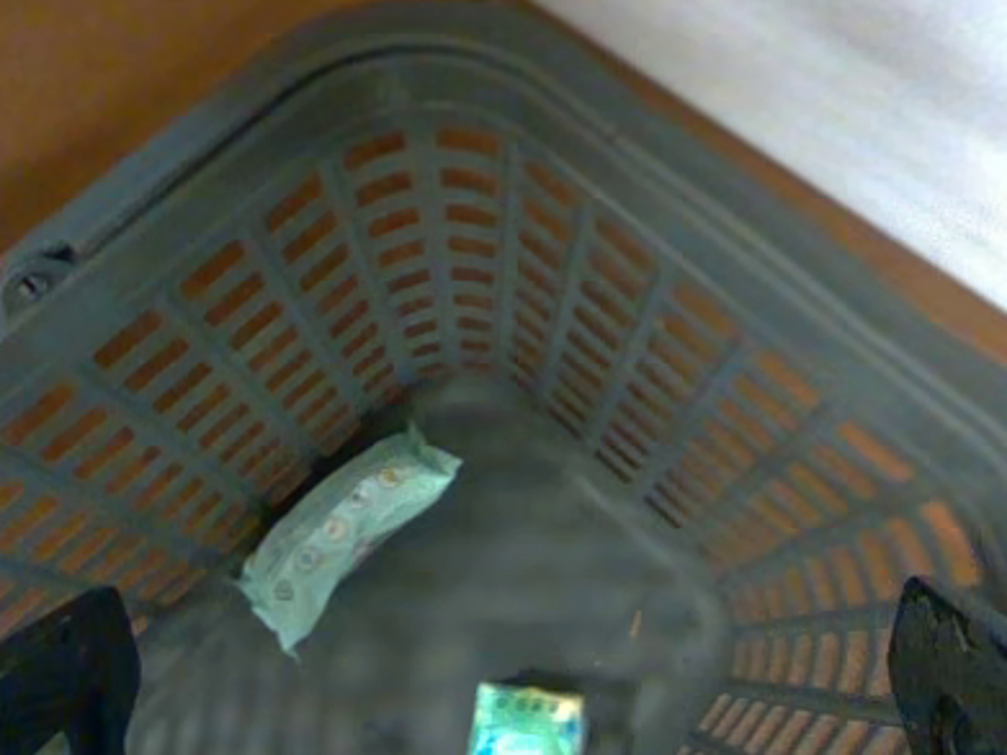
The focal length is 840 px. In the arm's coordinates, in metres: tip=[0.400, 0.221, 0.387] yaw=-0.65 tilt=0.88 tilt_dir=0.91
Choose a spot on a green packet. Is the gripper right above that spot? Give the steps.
Green packet: at (526, 720)
Spot straight below the gripper: (509, 693)
Gap right in the picture ≈ 0.008 m
Gap up in the picture ≈ -0.012 m
Picture right, in the arm's axes = (cos(yaw), sin(yaw)) = (cos(-0.65), sin(-0.65)) = (0.796, -0.605)
Picture up, in the arm's axes = (-sin(yaw), cos(yaw)) = (0.605, 0.796)
Move = gap right * picture right + gap up * picture up = 0.008 * (0.796, -0.605) + (-0.012) * (0.605, 0.796) = (-0.001, -0.014) m
New position = tip + move = (0.400, 0.221) + (-0.001, -0.014) = (0.399, 0.207) m
Length of the move = sqrt((-0.001)^2 + (-0.014)^2) = 0.014 m
Lined up (within 0.02 m)? 0.014 < 0.02, so yes
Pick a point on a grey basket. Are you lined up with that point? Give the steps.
Grey basket: at (423, 215)
Spot straight below the gripper: (509, 693)
Gap right in the picture ≈ -0.038 m
Gap up in the picture ≈ 0.175 m
Picture right, in the arm's axes = (cos(yaw), sin(yaw)) = (cos(-0.65), sin(-0.65)) = (0.796, -0.605)
Picture up, in the arm's axes = (-sin(yaw), cos(yaw)) = (0.605, 0.796)
Move = gap right * picture right + gap up * picture up = -0.038 * (0.796, -0.605) + 0.175 * (0.605, 0.796) = (0.076, 0.162) m
New position = tip + move = (0.400, 0.221) + (0.076, 0.162) = (0.476, 0.383) m
Length of the move = sqrt(0.076^2 + 0.162^2) = 0.179 m
Lined up (within 0.02 m)? 0.179 >= 0.02, so no
